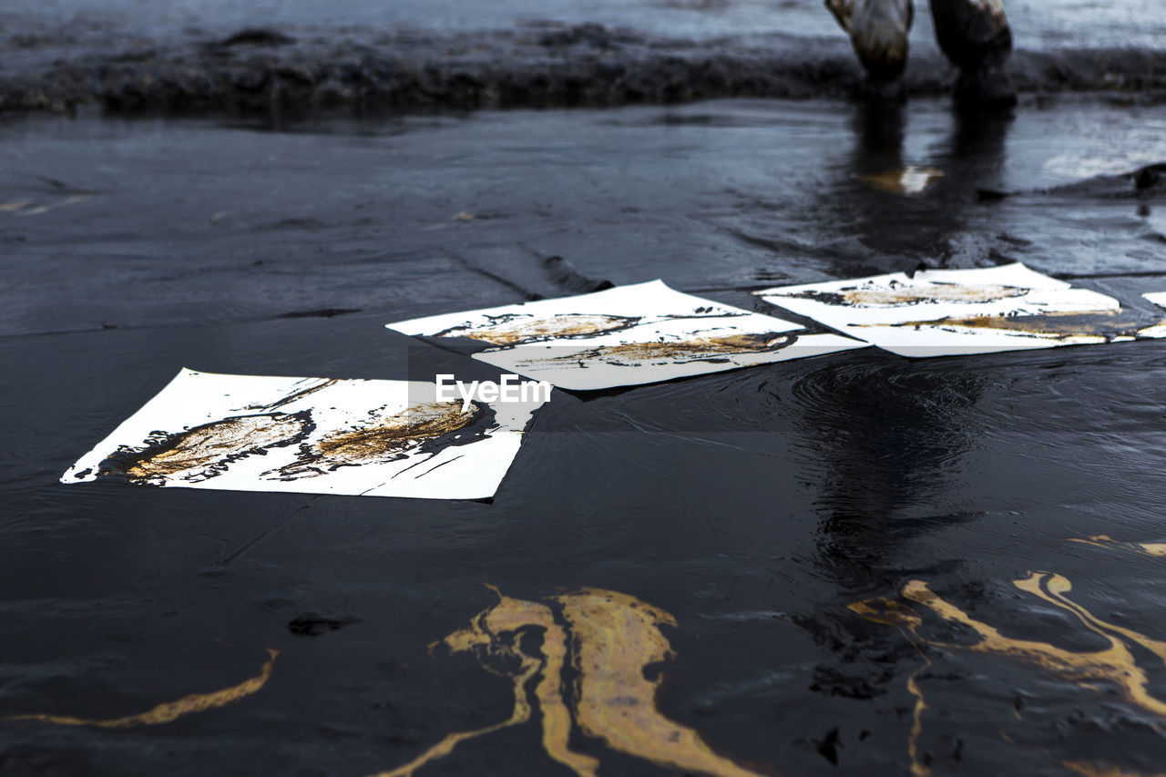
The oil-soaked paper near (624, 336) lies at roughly 150 centimetres from the camera.
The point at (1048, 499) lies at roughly 114 centimetres from the camera.
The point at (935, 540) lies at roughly 109 centimetres from the camera.
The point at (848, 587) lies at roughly 104 centimetres from the camera.
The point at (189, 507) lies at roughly 113 centimetres from the camera.
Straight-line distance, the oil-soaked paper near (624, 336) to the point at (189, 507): 55 centimetres.
